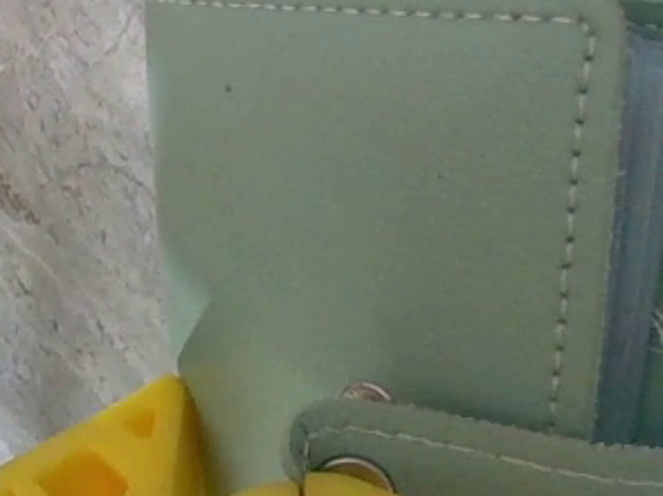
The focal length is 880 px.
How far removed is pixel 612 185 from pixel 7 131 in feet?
0.413

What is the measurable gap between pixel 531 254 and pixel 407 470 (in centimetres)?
2.6

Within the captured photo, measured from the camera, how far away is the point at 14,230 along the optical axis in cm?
17.6

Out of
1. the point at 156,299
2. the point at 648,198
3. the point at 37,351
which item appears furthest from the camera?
the point at 37,351

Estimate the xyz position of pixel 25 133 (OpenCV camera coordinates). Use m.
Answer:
(-0.059, -0.022, 0.166)

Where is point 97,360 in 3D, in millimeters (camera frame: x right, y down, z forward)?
(-45, 22, 169)

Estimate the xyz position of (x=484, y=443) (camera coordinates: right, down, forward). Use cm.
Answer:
(1.5, 2.0, 9.0)

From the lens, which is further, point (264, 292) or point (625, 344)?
point (264, 292)

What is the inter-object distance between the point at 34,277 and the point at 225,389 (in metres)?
0.068

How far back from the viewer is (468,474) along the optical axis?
92 mm

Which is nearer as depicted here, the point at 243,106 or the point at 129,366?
the point at 243,106

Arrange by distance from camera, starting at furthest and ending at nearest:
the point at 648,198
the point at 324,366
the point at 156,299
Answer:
the point at 156,299
the point at 324,366
the point at 648,198

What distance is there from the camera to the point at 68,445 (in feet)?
0.409

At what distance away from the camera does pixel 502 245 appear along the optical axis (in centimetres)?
9.0

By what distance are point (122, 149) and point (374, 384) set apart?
0.070 m

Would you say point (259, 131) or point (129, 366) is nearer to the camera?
point (259, 131)

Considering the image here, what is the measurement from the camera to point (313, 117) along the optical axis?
0.101 meters

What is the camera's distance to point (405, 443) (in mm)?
94

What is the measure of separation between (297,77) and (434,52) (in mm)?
19

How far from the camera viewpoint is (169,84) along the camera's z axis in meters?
0.117

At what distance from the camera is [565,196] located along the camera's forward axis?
0.280ft

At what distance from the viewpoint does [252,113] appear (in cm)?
10.7
